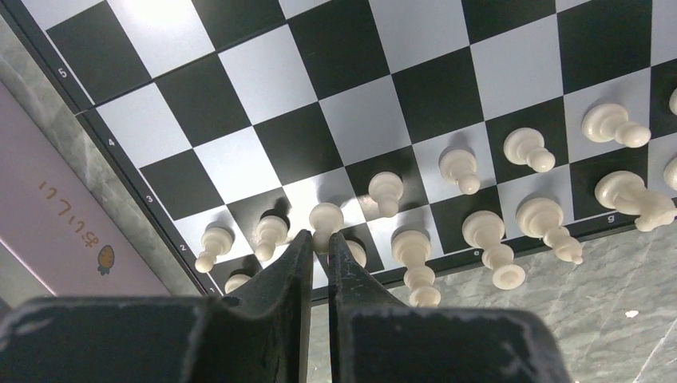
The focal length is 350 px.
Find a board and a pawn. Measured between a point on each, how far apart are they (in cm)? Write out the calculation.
Board: at (250, 103), depth ≈ 14.8 cm
Pawn: at (525, 151), depth ≈ 14.2 cm
Gap in the image plane ≈ 11.7 cm
Depth gap = 14.8 - 14.2 = 0.6 cm
Straight-line distance = √(gap in the image plane² + depth gap²) = √(11.7² + 0.6²) = 11.7 cm
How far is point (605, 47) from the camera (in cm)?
13.0
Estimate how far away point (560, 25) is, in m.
0.13
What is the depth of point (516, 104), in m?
0.14
